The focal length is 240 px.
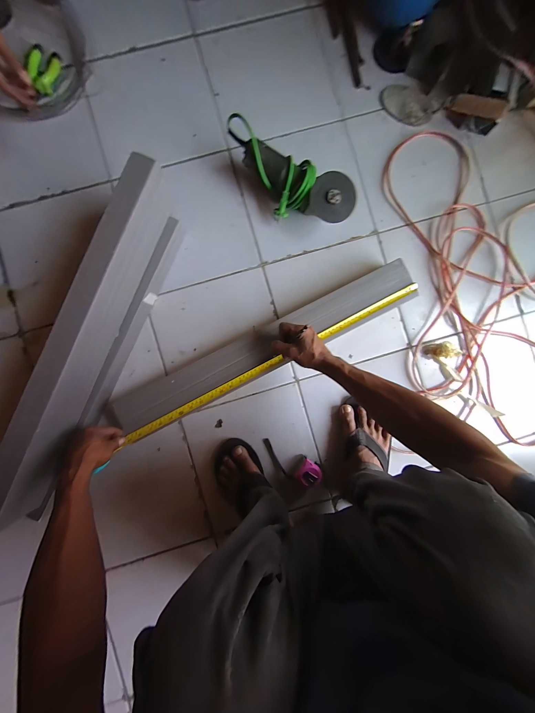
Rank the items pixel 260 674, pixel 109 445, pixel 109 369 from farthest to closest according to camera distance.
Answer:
pixel 109 369 > pixel 109 445 > pixel 260 674

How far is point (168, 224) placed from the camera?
52.8cm

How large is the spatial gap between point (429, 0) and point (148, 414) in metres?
1.114

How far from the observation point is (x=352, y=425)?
55.2 cm

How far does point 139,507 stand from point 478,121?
129.5cm

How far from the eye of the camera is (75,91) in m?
0.572

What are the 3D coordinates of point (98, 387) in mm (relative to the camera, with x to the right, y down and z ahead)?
(-372, 69, 519)

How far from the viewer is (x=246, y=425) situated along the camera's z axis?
587 mm

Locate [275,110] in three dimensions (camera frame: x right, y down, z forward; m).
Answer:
(0.021, -0.618, 0.592)

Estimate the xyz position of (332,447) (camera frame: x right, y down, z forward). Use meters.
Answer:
(0.159, 0.224, 0.578)

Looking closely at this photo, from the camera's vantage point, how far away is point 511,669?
0.132 metres

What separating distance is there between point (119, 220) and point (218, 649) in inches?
23.14

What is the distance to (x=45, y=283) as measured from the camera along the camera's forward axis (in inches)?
22.92

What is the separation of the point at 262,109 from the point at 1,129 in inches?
24.16

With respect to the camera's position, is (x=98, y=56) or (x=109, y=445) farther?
(x=98, y=56)

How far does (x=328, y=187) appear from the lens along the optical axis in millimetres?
514

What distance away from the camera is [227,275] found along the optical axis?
1.918ft

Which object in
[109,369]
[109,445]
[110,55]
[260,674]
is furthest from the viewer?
[110,55]

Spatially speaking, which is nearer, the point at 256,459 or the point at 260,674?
the point at 260,674

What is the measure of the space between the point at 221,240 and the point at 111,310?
307mm

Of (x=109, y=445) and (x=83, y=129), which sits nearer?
(x=109, y=445)

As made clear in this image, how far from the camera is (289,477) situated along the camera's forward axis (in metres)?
0.568
